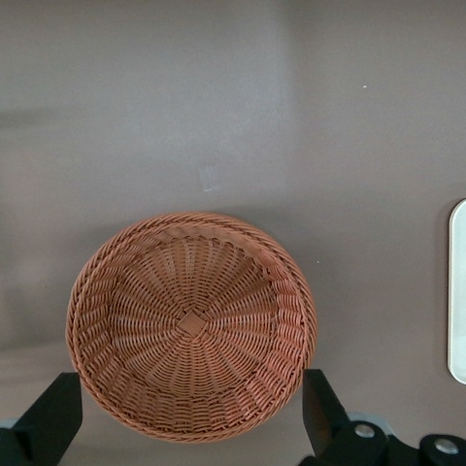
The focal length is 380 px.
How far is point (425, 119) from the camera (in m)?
0.464
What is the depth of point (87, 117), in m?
0.449
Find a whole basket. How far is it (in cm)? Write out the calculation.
Location: (191, 325)
Edge pixels: (67, 327), (316, 327)
Size in pixels = 316 − 67 = 249 px
Physical size ≈ 29.3 cm
Depth = focal length × physical size ÷ size in pixels = 380 × 29.3 ÷ 249 = 44.7 cm
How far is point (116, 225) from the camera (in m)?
0.475
